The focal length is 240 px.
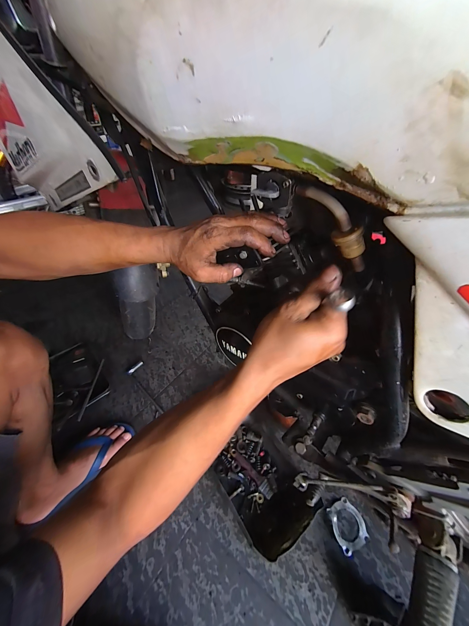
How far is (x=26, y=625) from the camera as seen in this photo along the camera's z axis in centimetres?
15.9

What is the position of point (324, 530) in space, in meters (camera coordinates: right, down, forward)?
(0.196, 0.474, 0.526)

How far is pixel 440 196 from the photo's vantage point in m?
0.143

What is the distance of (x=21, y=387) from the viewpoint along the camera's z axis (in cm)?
36.5

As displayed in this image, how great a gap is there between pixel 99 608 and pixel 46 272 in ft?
2.024

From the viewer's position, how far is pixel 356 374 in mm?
282

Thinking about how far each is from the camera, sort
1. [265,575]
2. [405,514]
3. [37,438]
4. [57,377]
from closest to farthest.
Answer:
[405,514], [37,438], [265,575], [57,377]

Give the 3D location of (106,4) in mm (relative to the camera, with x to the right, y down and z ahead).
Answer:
(-94, -227, 177)

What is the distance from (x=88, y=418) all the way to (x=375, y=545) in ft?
2.532

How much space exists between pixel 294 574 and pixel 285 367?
1.773 ft

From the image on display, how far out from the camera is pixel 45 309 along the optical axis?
3.333 ft

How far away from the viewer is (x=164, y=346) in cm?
87.7

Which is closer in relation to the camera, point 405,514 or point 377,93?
point 377,93

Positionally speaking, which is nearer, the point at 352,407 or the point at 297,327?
the point at 297,327

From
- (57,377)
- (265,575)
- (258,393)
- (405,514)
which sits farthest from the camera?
(57,377)

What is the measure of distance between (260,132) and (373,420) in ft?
1.081

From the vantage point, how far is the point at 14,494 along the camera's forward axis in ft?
1.102

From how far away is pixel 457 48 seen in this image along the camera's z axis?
112mm

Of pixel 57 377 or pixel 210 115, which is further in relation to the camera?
pixel 57 377

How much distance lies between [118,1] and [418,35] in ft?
0.654

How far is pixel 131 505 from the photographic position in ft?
0.793

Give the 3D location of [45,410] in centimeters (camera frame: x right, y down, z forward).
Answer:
(-33.6, 17.3, 42.9)
